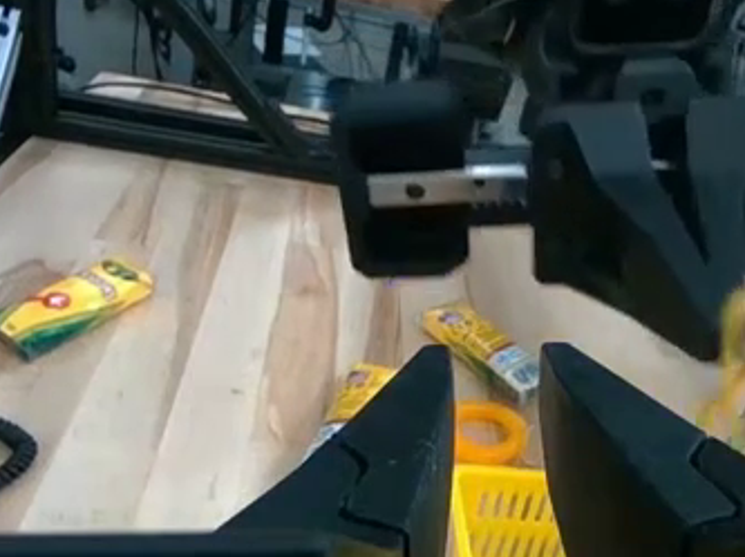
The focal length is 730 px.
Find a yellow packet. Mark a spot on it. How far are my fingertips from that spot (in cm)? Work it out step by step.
Where the fingertips would meet: at (515, 390), depth: about 10.9 cm
Yellow packet: at (110, 287), depth: about 44.2 cm
Forward = object depth - fingertip depth = 44.2 - 10.9 = 33.3 cm
Right of the fingertips: about -21.4 cm
Down from the fingertips: about -0.6 cm
Total distance = sqrt(forward^2 + right^2 + down^2) = sqrt(33.3^2 + (-21.4)^2 + (-0.6)^2) = 39.6 cm
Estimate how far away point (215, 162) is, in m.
0.652
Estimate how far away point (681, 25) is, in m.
0.218
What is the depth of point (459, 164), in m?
0.220
